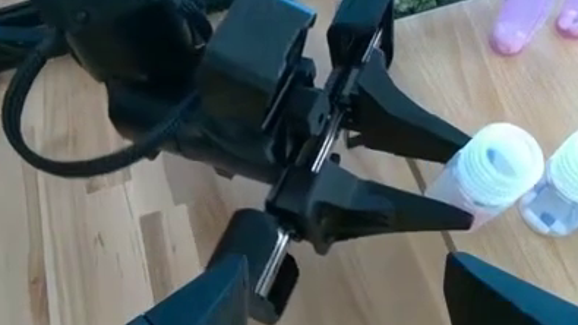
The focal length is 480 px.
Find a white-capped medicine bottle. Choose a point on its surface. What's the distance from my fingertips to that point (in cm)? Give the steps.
Where the fingertips would meet: pixel (355, 272), depth ≈ 10.9 cm
White-capped medicine bottle: pixel (493, 170), depth ≈ 21.1 cm
Forward = object depth - fingertip depth = 21.1 - 10.9 = 10.2 cm
Right of the fingertips ≈ 7.1 cm
Down from the fingertips ≈ -2.8 cm
Distance = √(forward² + right² + down²) = √(10.2² + 7.1² + (-2.8)²) = 12.7 cm
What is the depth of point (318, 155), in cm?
23.1
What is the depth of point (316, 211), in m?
0.216
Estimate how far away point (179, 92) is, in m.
0.253
